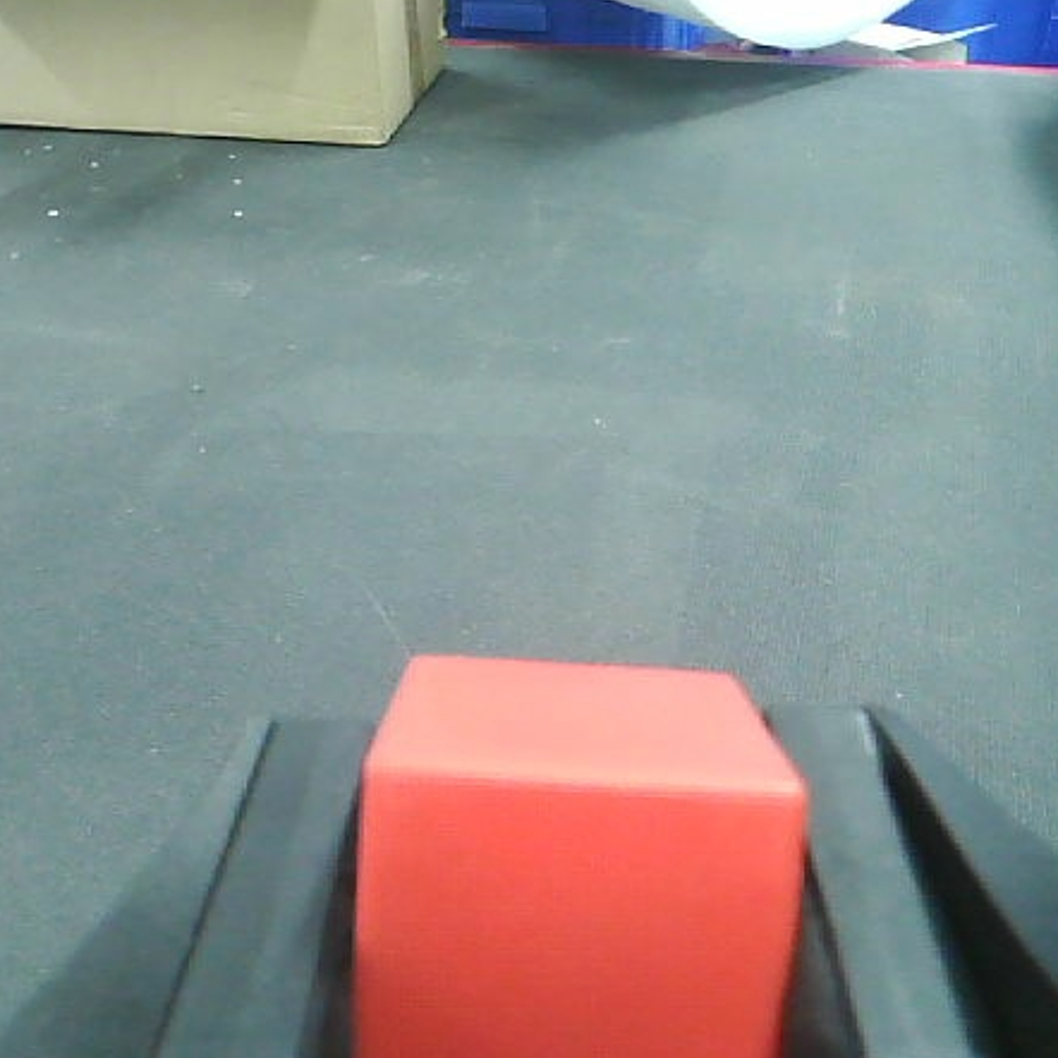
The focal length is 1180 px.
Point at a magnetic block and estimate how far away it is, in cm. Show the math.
Pixel: (582, 879)
Opposite edges: (359, 868), (801, 887)
Apparent size = sqrt((801 - 359)^2 + (887 - 868)^2) = 442 px
True size ≈ 3.2 cm
Depth = focal length * true size / apparent size = 1180 * 3.2 / 442 = 8.5 cm
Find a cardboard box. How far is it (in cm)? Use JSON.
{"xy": [252, 37], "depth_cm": 99.3}
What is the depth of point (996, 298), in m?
0.770
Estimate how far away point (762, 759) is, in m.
0.091
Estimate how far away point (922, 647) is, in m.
0.495
